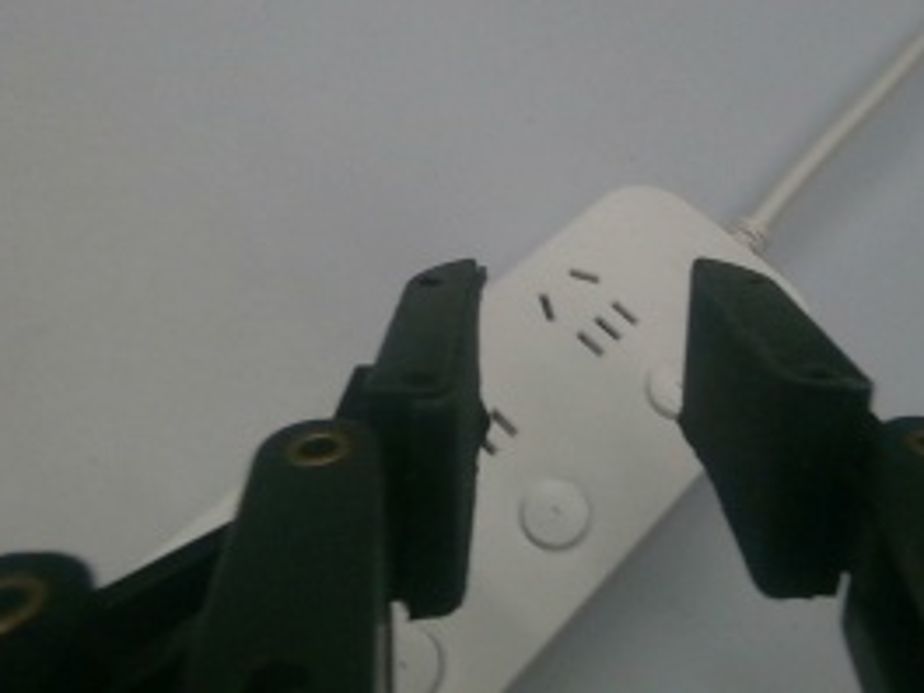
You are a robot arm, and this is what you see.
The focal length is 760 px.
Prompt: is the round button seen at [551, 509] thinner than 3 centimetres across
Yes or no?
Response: Yes.

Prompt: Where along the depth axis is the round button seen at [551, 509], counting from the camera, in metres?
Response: 0.162 metres.

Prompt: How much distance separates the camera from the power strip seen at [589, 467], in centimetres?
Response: 16.9 centimetres.

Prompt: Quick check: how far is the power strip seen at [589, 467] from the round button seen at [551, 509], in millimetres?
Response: 13 millimetres.

